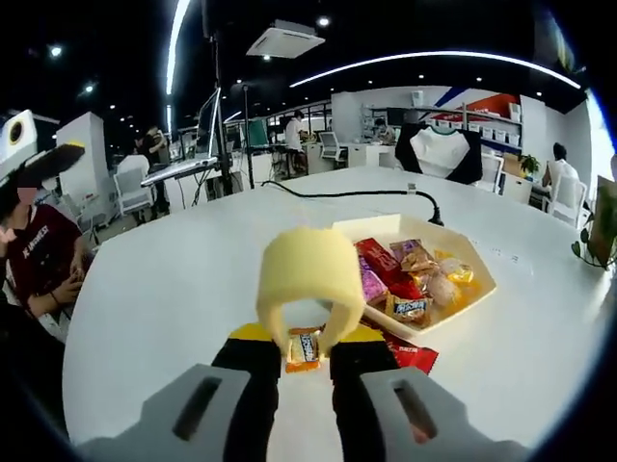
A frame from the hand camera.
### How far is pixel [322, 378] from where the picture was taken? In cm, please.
The distance from the camera to pixel [322, 378] is 11.5 cm.

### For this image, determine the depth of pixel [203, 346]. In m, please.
Pixel [203, 346] appears at a camera distance of 0.139 m.

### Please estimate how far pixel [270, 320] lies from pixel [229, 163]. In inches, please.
From pixel [270, 320] to pixel [229, 163] it is 31.8 in.

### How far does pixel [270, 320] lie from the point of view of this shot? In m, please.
From the viewpoint of this photo, pixel [270, 320] is 0.064 m away.

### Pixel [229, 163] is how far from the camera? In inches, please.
The estimated depth of pixel [229, 163] from the camera is 29.6 in.

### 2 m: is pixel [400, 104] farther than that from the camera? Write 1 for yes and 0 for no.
1

